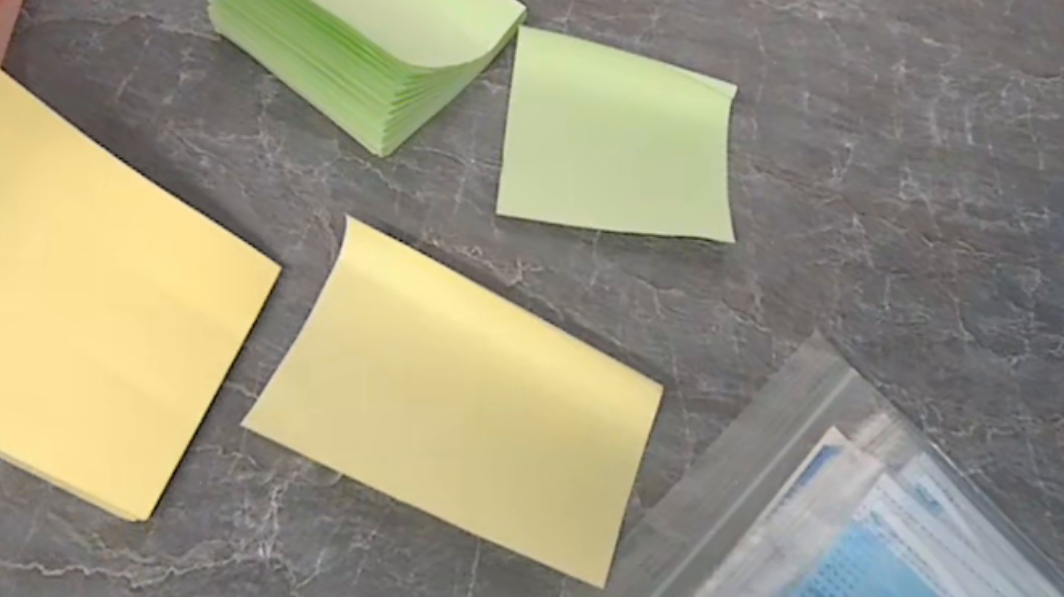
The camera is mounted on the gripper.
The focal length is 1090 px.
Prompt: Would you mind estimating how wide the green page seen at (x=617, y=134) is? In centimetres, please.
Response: 7.8 centimetres

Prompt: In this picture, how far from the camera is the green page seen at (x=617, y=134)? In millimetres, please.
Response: 380 millimetres

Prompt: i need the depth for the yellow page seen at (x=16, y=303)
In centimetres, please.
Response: 29.5 centimetres

